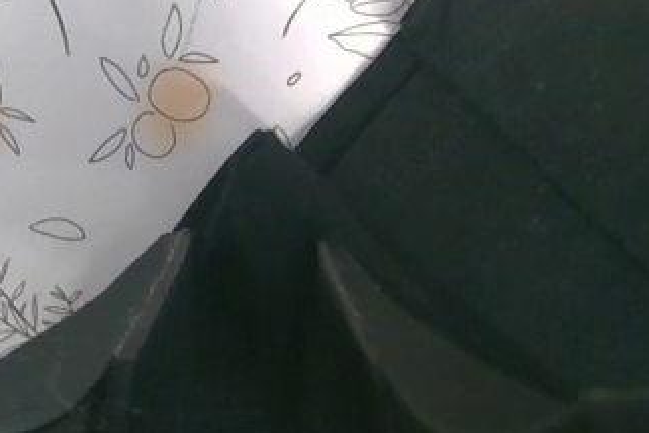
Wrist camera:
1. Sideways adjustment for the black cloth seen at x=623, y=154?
80 millimetres to the right
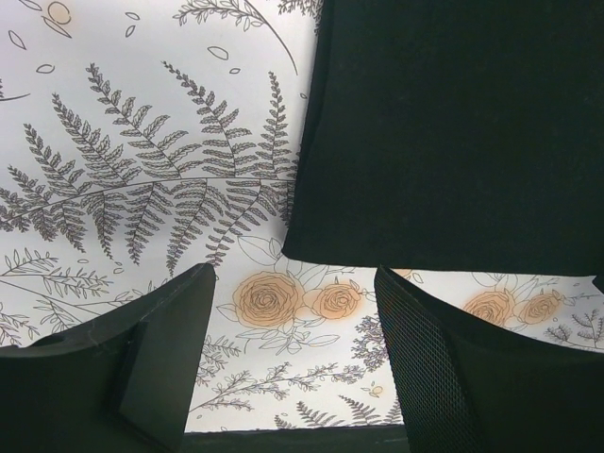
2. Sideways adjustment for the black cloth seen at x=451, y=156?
77 millimetres to the right
